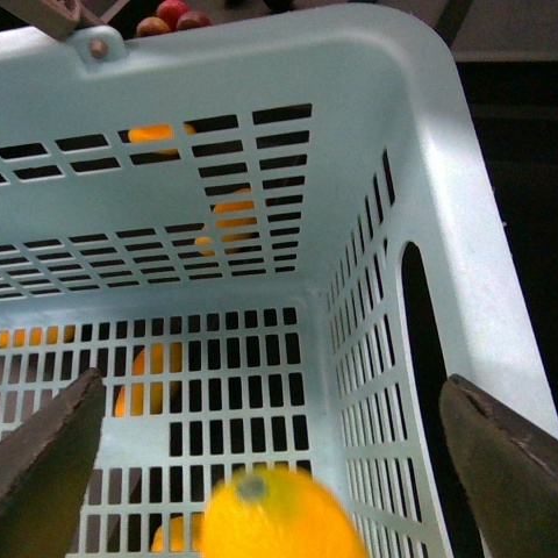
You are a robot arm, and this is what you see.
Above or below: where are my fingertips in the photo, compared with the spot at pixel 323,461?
In the photo, the fingertips are above the spot at pixel 323,461.

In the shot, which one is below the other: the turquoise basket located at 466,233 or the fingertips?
The fingertips appear below the turquoise basket located at 466,233 in the shot.

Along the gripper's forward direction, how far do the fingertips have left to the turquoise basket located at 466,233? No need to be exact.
It's 5cm.

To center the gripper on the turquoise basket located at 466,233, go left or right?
Hmm, right.

